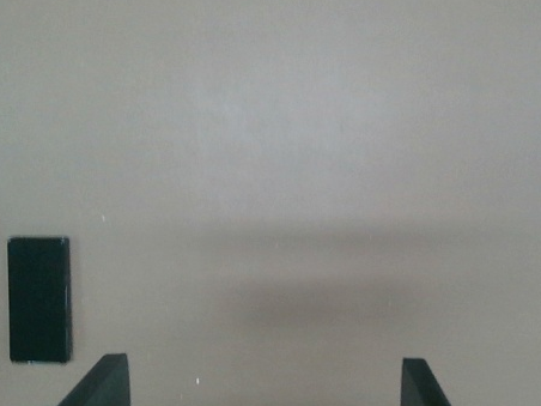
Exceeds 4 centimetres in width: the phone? Yes
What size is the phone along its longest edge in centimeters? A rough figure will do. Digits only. 15
